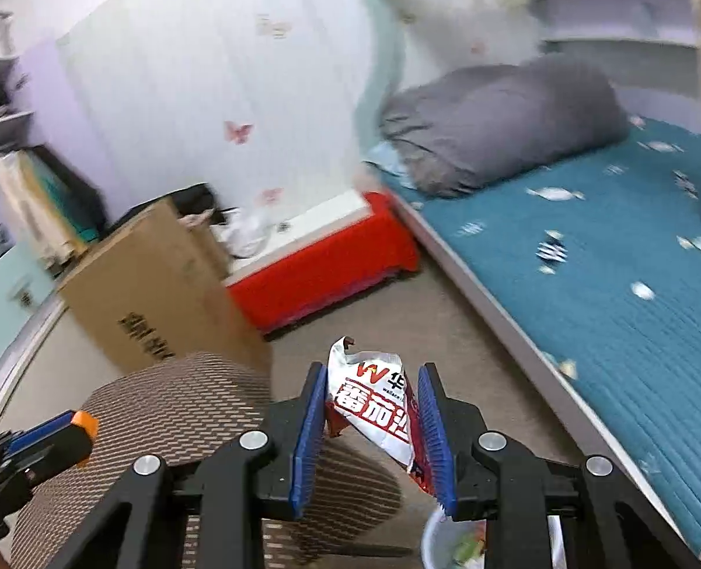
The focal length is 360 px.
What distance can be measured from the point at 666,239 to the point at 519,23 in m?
1.481

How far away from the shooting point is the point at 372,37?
1.352 meters

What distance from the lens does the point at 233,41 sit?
1.266 meters

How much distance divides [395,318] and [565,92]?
3.589 ft

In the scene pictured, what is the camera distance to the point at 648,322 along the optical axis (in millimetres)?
471

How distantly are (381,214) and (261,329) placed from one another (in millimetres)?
729

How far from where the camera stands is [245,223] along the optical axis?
5.027 feet

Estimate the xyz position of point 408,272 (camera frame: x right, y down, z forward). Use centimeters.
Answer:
(26.9, -5.6, 164.9)

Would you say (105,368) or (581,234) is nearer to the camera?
(581,234)

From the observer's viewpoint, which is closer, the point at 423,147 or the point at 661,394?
the point at 661,394

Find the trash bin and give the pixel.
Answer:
(445, 559)

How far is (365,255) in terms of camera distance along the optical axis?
58.86 inches

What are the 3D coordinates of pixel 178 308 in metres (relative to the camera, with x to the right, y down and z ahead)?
(-0.567, 0.079, 1.091)

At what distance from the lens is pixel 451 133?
1.043 meters

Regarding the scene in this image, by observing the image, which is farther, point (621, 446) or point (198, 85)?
point (198, 85)

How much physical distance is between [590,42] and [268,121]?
1580 mm

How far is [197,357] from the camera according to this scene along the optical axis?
1.504 feet

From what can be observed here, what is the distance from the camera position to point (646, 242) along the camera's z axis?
60.6cm
